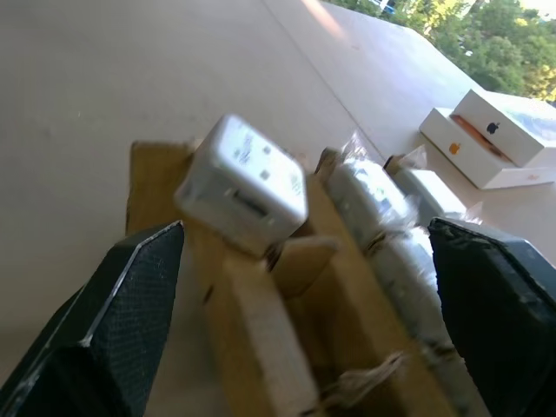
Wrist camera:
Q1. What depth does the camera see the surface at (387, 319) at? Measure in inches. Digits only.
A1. 4.4

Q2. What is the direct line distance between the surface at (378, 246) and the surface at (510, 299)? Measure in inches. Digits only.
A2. 2.6

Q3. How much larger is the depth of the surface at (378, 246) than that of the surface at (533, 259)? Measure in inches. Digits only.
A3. 2.5

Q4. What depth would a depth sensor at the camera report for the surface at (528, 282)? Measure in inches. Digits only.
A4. 2.4

